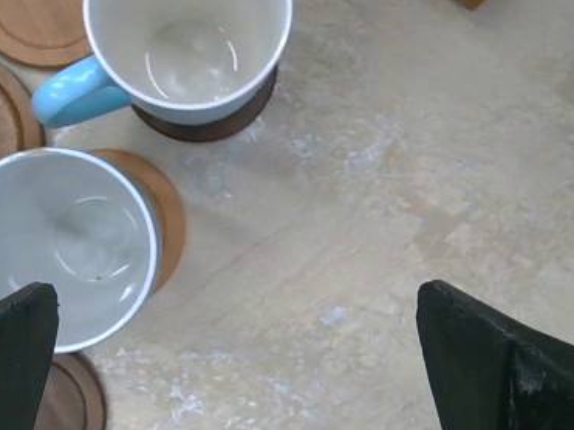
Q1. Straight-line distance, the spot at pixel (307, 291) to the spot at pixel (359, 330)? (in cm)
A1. 3.9 centimetres

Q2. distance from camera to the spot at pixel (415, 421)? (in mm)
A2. 368 millimetres

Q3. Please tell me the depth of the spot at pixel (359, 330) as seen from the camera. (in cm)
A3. 36.3 centimetres

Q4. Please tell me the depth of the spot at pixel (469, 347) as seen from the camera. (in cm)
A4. 11.9 centimetres

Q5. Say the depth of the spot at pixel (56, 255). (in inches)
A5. 12.7 inches

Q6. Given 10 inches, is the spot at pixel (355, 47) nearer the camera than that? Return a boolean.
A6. false

